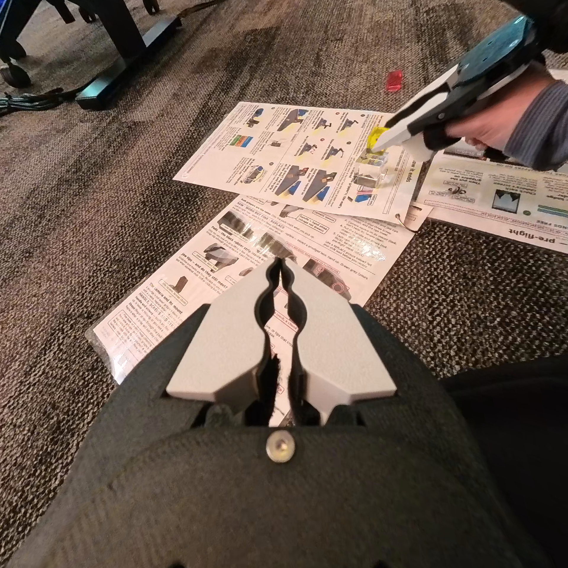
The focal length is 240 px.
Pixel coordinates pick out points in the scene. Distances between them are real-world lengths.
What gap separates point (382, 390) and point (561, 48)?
32.4 centimetres

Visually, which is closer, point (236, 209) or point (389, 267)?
point (389, 267)

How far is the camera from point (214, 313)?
0.091 meters

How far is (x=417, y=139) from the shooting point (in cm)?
28.5

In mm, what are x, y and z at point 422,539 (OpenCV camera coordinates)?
(23, 42, 39)

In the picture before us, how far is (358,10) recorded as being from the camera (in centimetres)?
72.8

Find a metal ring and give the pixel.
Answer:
[411,224]

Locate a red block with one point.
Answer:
(395,80)

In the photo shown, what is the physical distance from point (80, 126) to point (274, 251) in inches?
28.44

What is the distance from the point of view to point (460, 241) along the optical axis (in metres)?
0.316

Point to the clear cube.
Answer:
(369,172)

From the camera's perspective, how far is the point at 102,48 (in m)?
0.944

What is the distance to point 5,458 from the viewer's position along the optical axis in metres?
0.276

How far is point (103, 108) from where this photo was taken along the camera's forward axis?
0.674 meters

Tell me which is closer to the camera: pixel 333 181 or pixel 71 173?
pixel 333 181

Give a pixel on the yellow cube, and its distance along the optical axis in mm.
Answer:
(375, 136), 333 mm

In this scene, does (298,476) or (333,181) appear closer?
(298,476)

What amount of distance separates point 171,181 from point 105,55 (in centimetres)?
90.1

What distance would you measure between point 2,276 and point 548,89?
777mm

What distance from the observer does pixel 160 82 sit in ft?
2.302

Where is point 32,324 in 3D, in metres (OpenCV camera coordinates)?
(-0.381, 0.061, 0.360)
